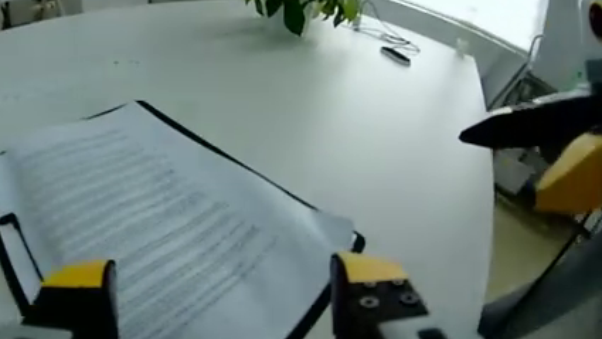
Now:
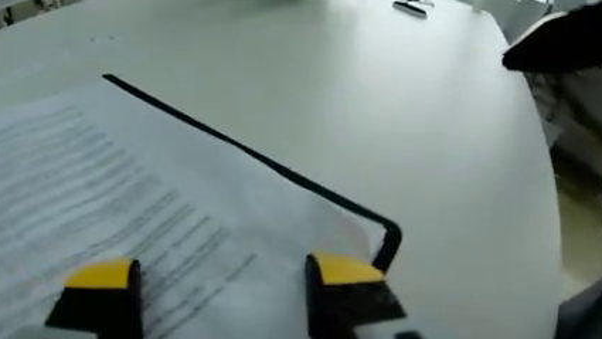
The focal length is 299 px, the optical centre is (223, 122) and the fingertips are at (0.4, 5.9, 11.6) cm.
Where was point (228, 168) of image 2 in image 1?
[250, 190]
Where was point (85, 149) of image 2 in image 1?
[137, 168]
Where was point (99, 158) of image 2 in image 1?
[150, 176]
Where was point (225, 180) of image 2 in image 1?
[249, 198]
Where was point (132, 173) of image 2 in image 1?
[176, 190]
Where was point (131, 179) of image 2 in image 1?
[177, 194]
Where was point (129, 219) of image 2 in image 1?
[183, 223]
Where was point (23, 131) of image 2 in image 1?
[76, 148]
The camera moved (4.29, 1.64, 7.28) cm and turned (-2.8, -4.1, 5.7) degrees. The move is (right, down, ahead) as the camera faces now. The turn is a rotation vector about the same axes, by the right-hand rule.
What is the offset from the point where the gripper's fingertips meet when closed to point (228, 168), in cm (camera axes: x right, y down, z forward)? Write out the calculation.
In image 1: (250, 190)
Lens distortion: small
Corrected for the turn = (250, 190) rotated by (2.8, 4.1, -5.7) degrees = (277, 171)
Parallax in x = 277 - 228 = 49 px
Pixels from centre = 277 - 223 = 54 px
Depth = (focal length × move right - pixels from centre × move ahead) / parallax = (299 × 4.29 - 54 × 7.28) / 49 = (1282.71 - 393.12) / 49 = 889.59 / 49 = 18.2 cm
Right of the camera = (x - centre x) × depth / focal length = (228 - 223) × 18.2 / 299 = 0.3 cm
Down from the camera = (y - centre y) × depth / focal length = (168 - 122) × 18.2 / 299 = 2.8 cm
From the fingertips = (right, down, depth) - fingertips = (0.3, 2.8, 18.2) - (0.4, 5.9, 11.6) = (-0.1, -3.1, 6.6) cm
Would the fingertips close on that exact spot? no
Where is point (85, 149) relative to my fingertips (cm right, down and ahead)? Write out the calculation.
In image 1: (137, 168)
Lens distortion: too large to triangulate
Depth by eye ≈ 19.6 cm
Right of the camera ≈ -9.8 cm
Down from the camera ≈ 1.9 cm
From the fingertips = (right, down, depth) - fingertips = (-9.8, 1.9, 19.6) - (0.4, 5.9, 11.6) = (-10.2, -4.0, 8.0) cm
Would the fingertips close on that exact spot? no
